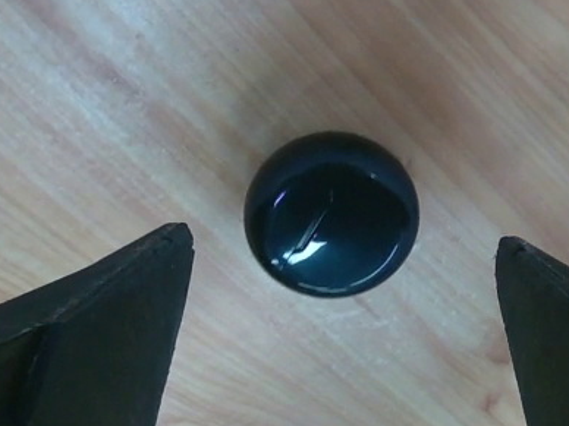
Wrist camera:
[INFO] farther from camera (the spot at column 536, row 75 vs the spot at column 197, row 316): The spot at column 197, row 316.
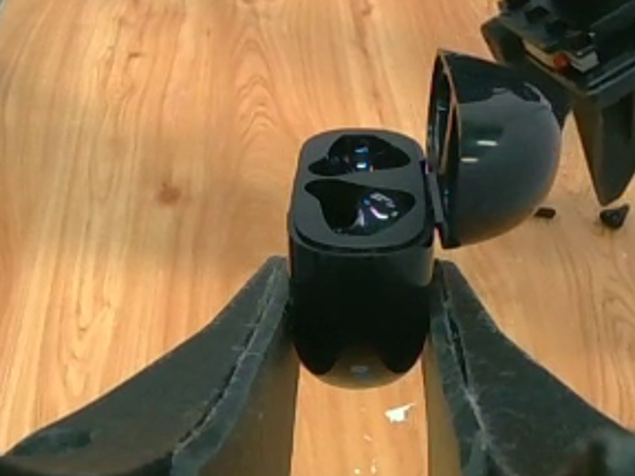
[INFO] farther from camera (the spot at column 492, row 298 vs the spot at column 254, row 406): The spot at column 492, row 298.
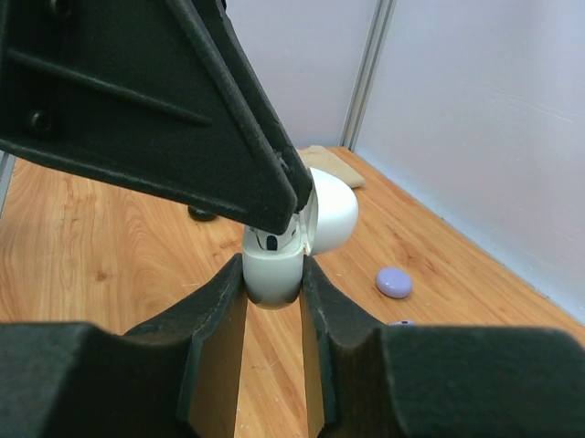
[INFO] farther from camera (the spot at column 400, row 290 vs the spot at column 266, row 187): The spot at column 400, row 290.
